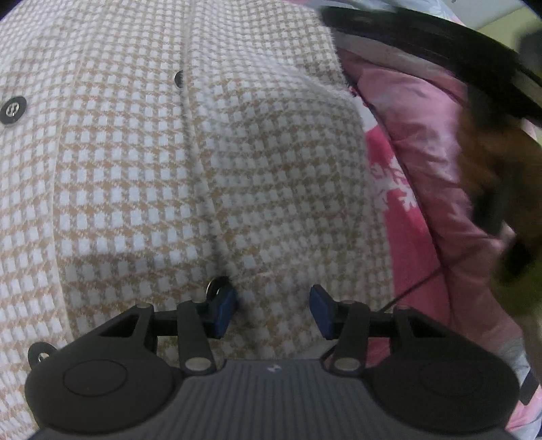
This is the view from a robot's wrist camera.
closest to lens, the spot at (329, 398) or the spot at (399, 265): the spot at (329, 398)
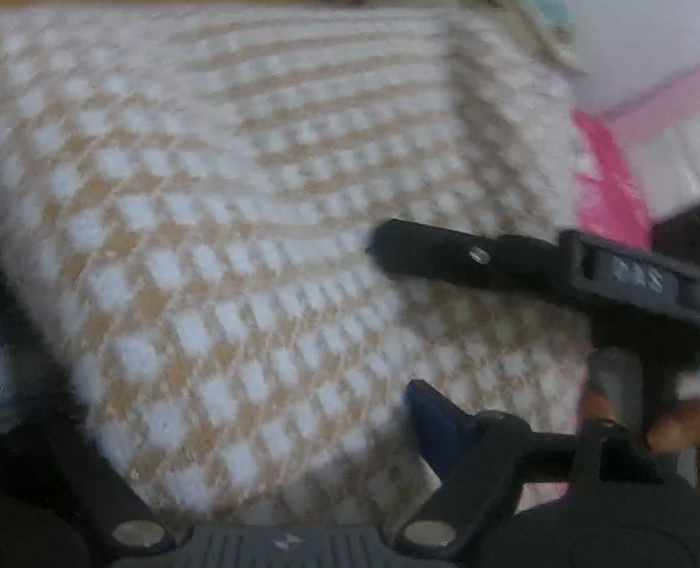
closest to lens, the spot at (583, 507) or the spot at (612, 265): the spot at (583, 507)
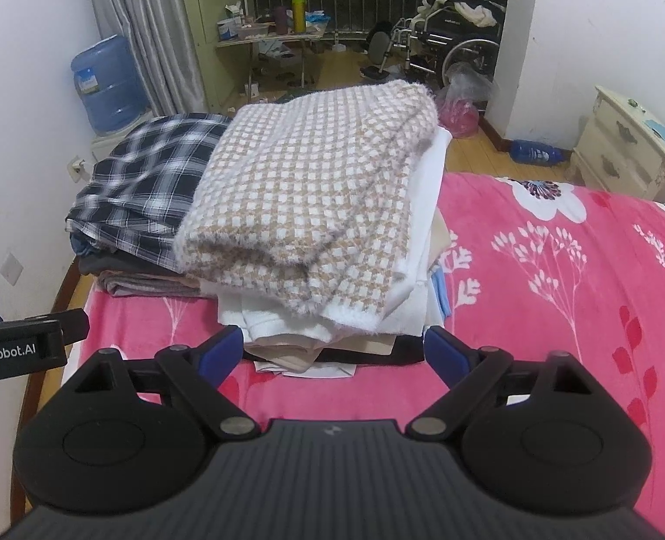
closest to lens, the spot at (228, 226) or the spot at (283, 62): the spot at (228, 226)
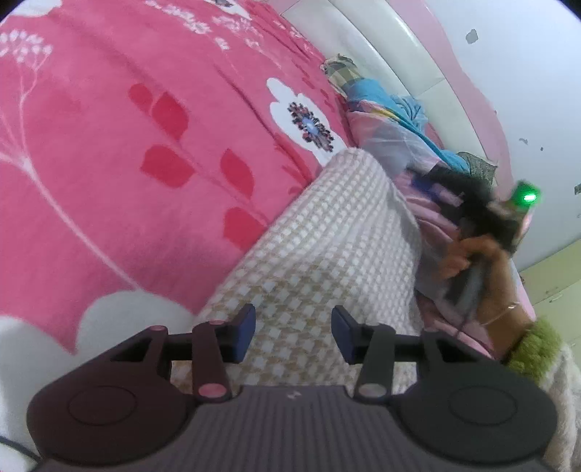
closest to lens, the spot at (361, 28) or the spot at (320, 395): the spot at (320, 395)
